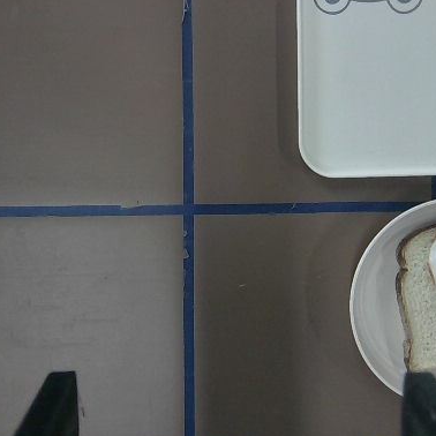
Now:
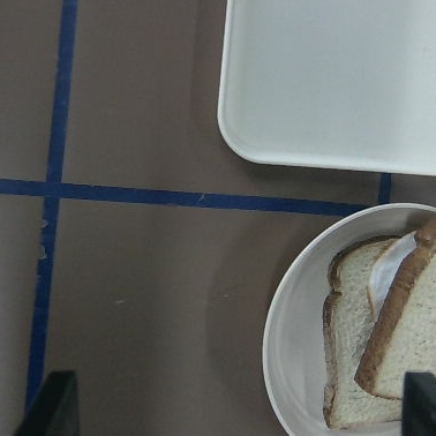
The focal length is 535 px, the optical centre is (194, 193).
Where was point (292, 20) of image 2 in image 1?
[348, 70]
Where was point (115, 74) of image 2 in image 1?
[224, 125]
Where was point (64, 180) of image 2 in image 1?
[195, 202]
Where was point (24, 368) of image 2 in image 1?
[180, 335]
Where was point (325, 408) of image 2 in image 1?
[405, 358]
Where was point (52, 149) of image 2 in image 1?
[186, 182]
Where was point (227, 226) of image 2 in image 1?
[315, 225]
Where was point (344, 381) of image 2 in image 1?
[417, 336]
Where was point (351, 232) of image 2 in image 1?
[410, 222]
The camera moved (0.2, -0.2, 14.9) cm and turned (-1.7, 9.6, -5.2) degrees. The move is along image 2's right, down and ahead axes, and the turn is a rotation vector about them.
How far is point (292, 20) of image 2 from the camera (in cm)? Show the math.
In image 1: (348, 70)
Lens distortion: small
With the camera's turn undone = (348, 70) rotated by (1.7, -9.6, 5.2) degrees = (266, 68)
Shift in y = 68 - 20 = 48 px
Pixels from centre = 68 - 193 = -125 px
Depth = (focal length * move down - pixels from centre * move ahead) / shift = (535 * (-0.2) - (-125) * 14.9) / 48 = (-107 - (-1862.5)) / 48 = 1755.5 / 48 = 36.6 cm
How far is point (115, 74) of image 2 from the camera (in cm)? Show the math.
In image 1: (224, 125)
Lens distortion: small
With the camera's turn undone = (224, 125) rotated by (1.7, -9.6, 5.2) degrees = (141, 107)
Shift in y = 107 - 74 = 33 px
Pixels from centre = 107 - 193 = -86 px
Depth = (focal length * move down - pixels from centre * move ahead) / shift = (535 * (-0.2) - (-86) * 14.9) / 33 = (-107 - (-1281.4)) / 33 = 1174.4 / 33 = 35.6 cm
